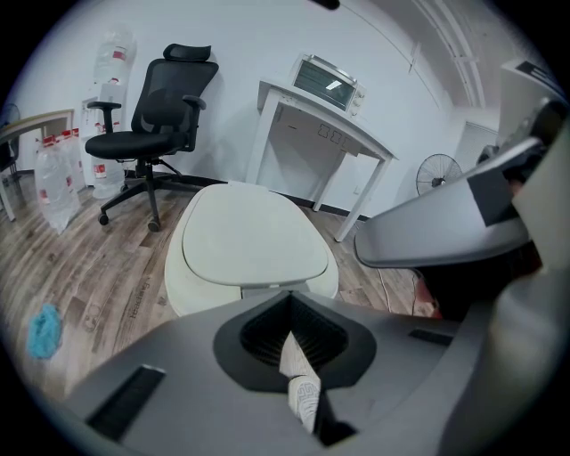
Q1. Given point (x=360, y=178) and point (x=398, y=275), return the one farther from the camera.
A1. Point (x=360, y=178).

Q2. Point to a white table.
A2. (x=325, y=117)

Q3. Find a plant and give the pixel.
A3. Not in view.

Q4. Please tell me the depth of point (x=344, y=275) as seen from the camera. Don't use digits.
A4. Thirty inches.

